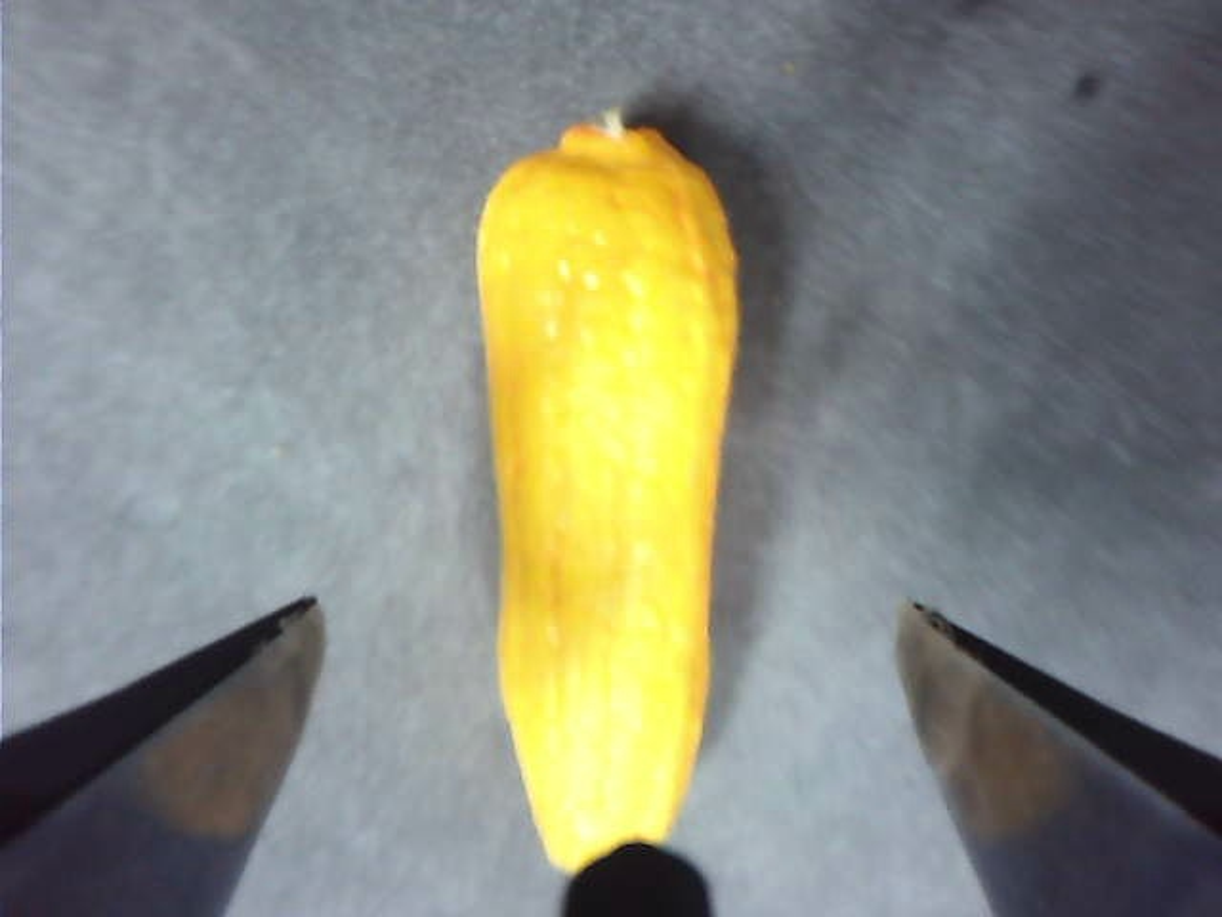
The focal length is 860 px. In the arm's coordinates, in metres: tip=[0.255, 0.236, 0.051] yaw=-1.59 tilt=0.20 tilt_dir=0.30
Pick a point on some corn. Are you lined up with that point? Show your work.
Corn: at (608, 480)
Spot straight below the gripper: (626, 615)
Offset right in the picture ≈ -0.003 m
Offset up in the picture ≈ 0.023 m
Picture right, in the arm's axes = (cos(yaw), sin(yaw)) = (cos(-1.59), sin(-1.59)) = (-0.019, -1.000)
Picture up, in the arm's axes = (-sin(yaw), cos(yaw)) = (1.000, -0.019)
Move = offset right * picture right + offset up * picture up = -0.003 * (-0.019, -1.000) + 0.023 * (1.000, -0.019) = (0.023, 0.003) m
Target = tip + move = (0.255, 0.236) + (0.023, 0.003) = (0.278, 0.239) m
Length of the move = sqrt(0.023^2 + 0.003^2) = 0.023 m
Lined up (within 0.02 m)? 0.023 >= 0.02, so no
